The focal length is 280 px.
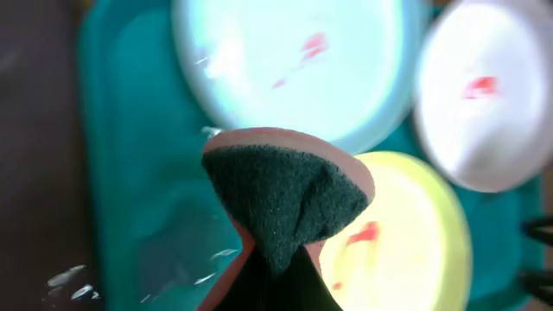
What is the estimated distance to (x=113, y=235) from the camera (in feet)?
0.553

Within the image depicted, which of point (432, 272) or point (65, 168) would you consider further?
point (432, 272)

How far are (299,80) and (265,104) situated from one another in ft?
0.103

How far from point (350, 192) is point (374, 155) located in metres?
0.148

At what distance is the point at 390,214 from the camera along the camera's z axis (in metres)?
0.239

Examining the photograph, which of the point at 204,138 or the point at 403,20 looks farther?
the point at 403,20

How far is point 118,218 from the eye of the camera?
0.561 ft

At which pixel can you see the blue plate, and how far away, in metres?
(294, 70), 0.201 metres

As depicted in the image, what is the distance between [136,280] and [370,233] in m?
0.177

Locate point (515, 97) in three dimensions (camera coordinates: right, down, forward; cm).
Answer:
(24.0, -6.0, 28.0)

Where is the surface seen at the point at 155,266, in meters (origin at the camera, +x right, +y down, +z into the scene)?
(-0.080, 0.072, 0.183)

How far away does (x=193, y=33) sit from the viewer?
6.72 inches

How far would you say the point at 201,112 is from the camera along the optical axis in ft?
0.624

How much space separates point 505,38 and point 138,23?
320mm

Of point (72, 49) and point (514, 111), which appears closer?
point (72, 49)

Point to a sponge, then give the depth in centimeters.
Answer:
(285, 194), 7.6 centimeters

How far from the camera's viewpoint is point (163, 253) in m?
0.184

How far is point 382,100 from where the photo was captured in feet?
0.744

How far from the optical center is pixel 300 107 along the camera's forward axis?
0.206 metres
